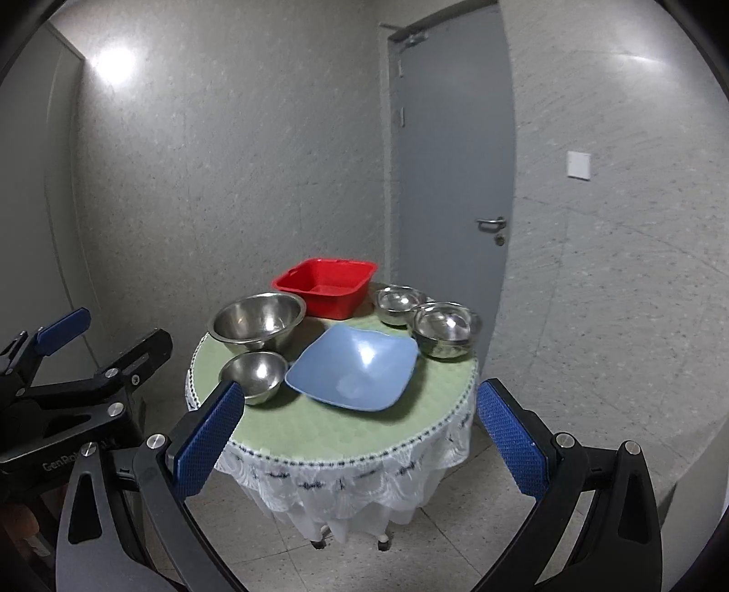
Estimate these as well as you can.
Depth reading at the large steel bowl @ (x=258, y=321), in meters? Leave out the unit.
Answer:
0.562
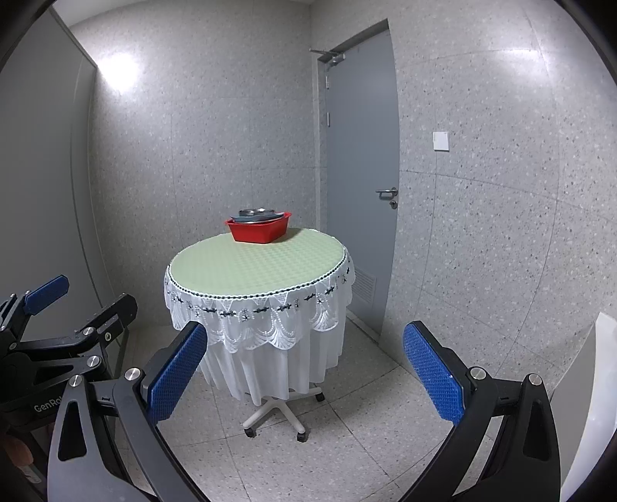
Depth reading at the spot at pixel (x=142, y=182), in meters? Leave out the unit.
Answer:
1.315
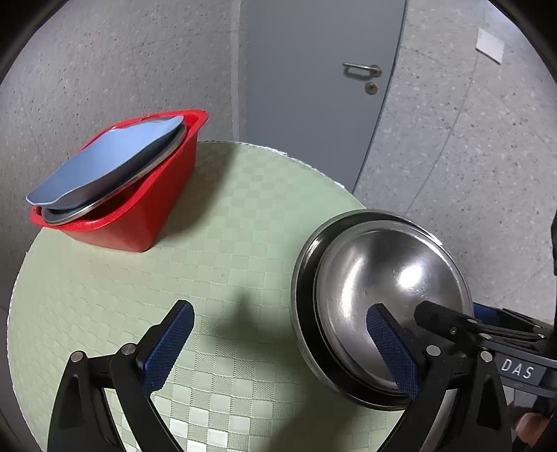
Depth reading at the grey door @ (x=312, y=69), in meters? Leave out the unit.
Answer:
0.575
